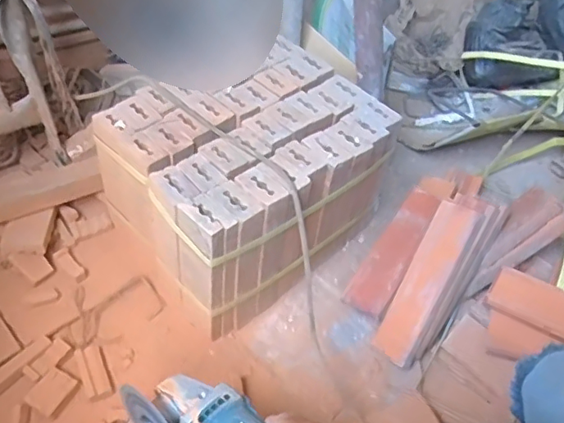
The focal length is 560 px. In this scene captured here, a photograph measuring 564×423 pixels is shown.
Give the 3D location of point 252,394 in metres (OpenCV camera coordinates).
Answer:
(-0.041, 0.250, 0.762)

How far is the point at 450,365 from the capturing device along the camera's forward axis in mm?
774

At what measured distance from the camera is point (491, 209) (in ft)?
2.48

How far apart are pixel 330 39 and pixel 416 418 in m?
0.73

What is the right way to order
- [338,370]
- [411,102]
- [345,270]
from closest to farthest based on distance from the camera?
[338,370], [345,270], [411,102]

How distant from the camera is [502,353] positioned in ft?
2.46

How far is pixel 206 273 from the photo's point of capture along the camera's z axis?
27.32 inches

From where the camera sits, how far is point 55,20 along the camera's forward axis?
1178 mm

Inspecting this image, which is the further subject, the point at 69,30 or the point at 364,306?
the point at 69,30

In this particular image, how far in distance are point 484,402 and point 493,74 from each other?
26.88 inches

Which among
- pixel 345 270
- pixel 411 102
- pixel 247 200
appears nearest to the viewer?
pixel 247 200

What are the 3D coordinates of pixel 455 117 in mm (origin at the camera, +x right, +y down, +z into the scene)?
(343, -186, 1104)

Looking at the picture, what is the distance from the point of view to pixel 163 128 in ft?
2.44

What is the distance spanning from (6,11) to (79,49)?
0.44 m

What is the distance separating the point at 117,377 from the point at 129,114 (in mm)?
355

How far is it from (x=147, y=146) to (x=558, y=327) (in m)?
0.58

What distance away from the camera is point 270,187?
2.221ft

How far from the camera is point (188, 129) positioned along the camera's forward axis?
0.74 metres

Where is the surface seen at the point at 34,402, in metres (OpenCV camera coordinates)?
(-0.315, 0.243, 0.711)

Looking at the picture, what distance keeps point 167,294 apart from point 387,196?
1.370ft

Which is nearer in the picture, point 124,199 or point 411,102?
point 124,199

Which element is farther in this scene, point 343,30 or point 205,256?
point 343,30

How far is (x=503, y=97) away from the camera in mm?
1168
